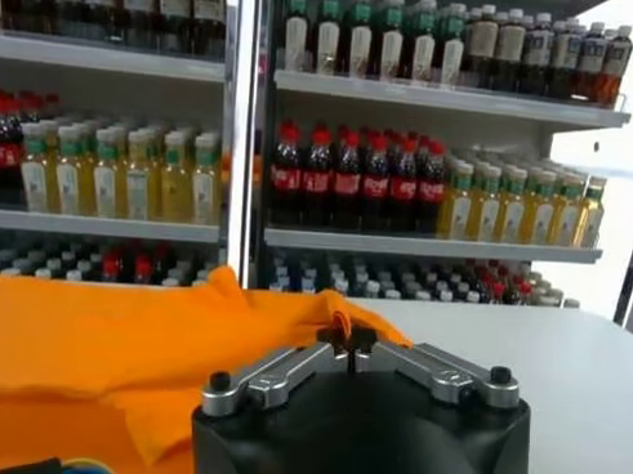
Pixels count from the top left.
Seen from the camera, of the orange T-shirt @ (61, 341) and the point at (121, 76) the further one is the point at (121, 76).
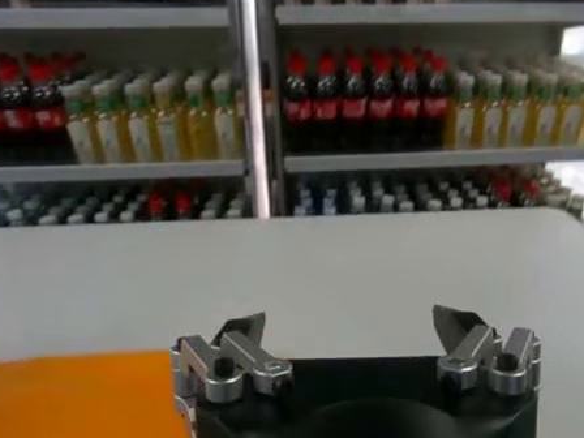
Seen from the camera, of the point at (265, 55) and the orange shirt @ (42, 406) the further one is the point at (265, 55).
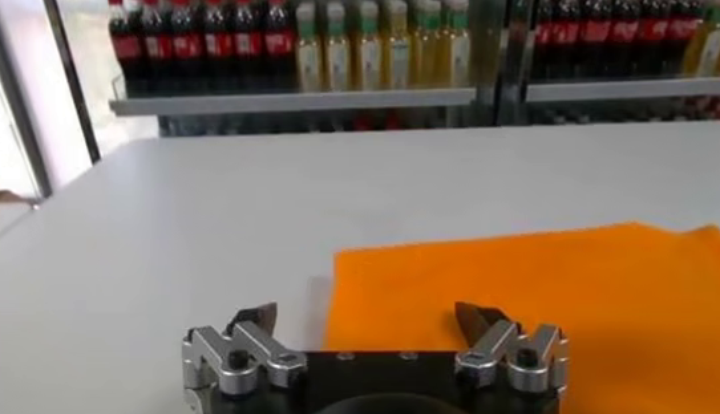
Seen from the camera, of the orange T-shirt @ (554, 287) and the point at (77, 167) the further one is the point at (77, 167).
